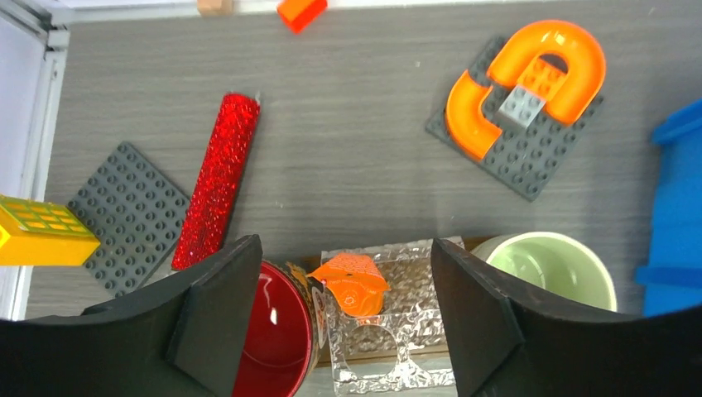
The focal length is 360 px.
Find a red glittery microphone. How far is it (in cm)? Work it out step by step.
Position in the image: (210, 208)
Opposite edges: (198, 179), (237, 191)
Span in the image = sqrt((237 - 198)^2 + (191 - 179)^2) = 41 px
Physical span: about 3.8 cm
Depth = focal length * physical span / span in the image = 360 * 3.8 / 41 = 33.4 cm
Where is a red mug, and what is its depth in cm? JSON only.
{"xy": [286, 334], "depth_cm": 31.2}
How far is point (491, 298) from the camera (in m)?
0.09
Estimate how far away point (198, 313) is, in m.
0.09
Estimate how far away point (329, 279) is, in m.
0.20
